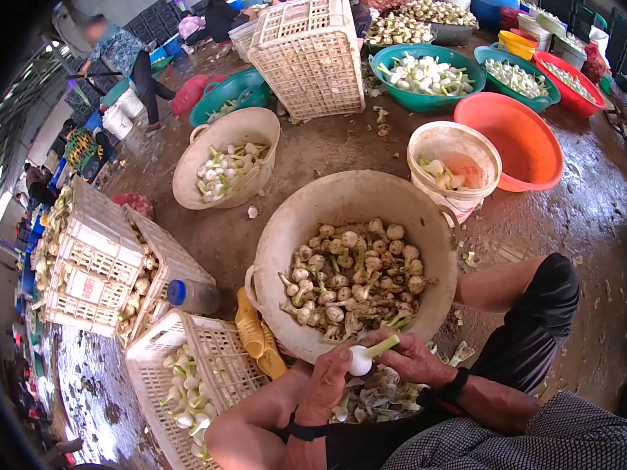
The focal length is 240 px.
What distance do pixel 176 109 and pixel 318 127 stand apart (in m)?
1.615

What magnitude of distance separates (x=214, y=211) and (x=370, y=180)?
2.249ft

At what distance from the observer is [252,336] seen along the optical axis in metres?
0.665

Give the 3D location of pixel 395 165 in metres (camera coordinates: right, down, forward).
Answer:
(0.319, -0.279, 0.887)

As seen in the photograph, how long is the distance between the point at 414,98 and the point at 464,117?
0.719 feet

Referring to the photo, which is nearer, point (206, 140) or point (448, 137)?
point (448, 137)

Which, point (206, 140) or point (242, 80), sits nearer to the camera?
point (206, 140)

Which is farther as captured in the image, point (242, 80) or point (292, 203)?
point (242, 80)

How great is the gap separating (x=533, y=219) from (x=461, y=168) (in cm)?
36.9

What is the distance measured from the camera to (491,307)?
37.8 centimetres

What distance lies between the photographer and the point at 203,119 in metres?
1.319

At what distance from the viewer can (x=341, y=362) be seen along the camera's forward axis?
0.987 feet

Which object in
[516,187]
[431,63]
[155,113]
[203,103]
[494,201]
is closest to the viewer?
[516,187]

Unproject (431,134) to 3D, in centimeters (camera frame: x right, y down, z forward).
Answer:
(34.9, -31.1, 61.8)

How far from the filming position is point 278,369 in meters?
0.672

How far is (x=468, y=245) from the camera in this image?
26.25 inches

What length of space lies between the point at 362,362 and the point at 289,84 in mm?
956

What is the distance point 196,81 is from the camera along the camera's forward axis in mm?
1635

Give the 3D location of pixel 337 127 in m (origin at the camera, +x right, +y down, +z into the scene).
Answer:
(0.100, -0.494, 1.018)

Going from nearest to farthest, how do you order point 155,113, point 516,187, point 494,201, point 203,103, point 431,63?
point 516,187, point 494,201, point 431,63, point 203,103, point 155,113

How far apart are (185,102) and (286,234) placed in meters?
1.880

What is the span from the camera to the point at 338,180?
699 mm

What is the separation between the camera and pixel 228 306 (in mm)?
836
